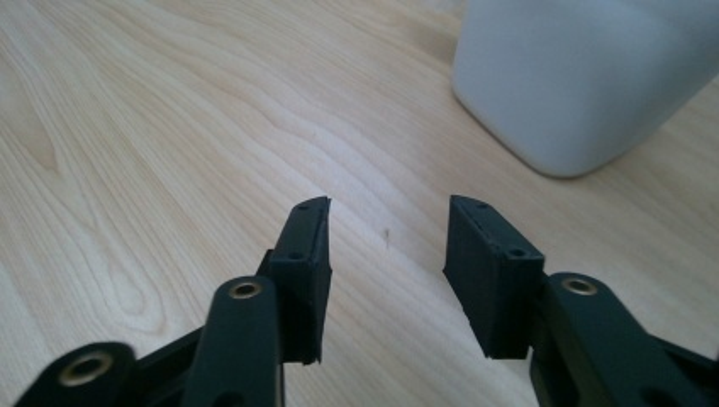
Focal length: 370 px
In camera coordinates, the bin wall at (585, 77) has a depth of 158 millimeters.
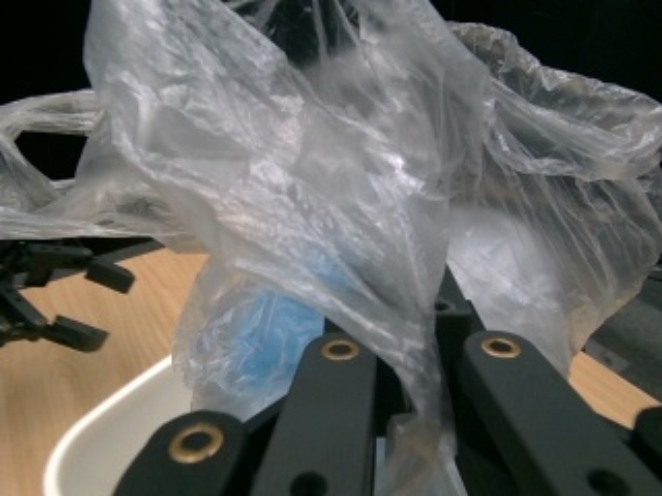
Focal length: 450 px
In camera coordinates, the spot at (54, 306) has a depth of 532 millimeters.
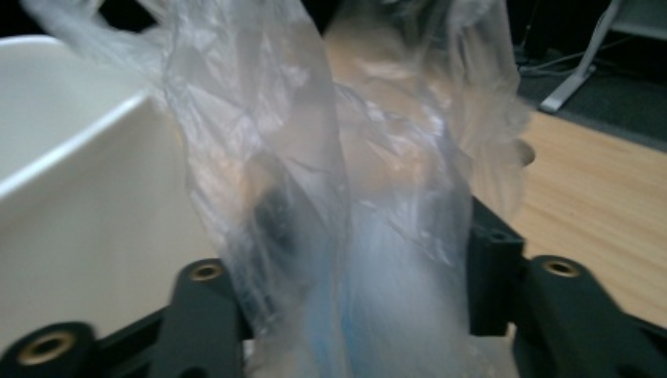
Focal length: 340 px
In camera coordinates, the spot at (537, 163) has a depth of 324 millimeters.
